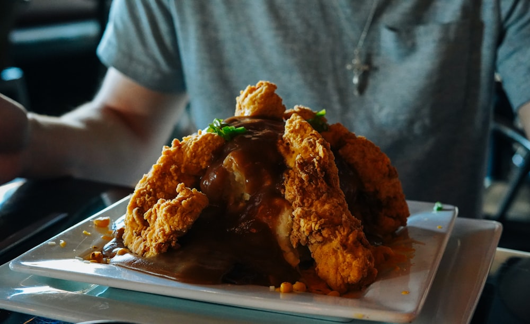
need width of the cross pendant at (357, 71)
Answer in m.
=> I'd put it at 0.025 meters.
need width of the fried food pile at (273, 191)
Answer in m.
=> I'd put it at 0.176 meters.
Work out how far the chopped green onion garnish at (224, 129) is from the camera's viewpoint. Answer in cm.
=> I'd say 57.0 centimeters.
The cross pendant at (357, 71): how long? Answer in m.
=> It comes to about 0.048 meters.
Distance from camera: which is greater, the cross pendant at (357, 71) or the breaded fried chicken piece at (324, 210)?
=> The cross pendant, by depth.
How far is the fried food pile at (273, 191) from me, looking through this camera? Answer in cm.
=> The camera is 54.5 centimeters from the fried food pile at (273, 191).
